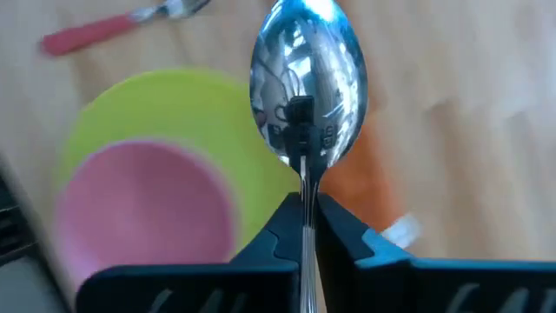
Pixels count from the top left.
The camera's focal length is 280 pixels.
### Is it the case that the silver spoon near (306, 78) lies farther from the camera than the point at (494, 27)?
no

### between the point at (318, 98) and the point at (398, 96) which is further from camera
the point at (398, 96)

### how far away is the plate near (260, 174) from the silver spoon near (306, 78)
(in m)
0.215 meters

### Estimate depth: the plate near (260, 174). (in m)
0.310 meters

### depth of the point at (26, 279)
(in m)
0.306 meters

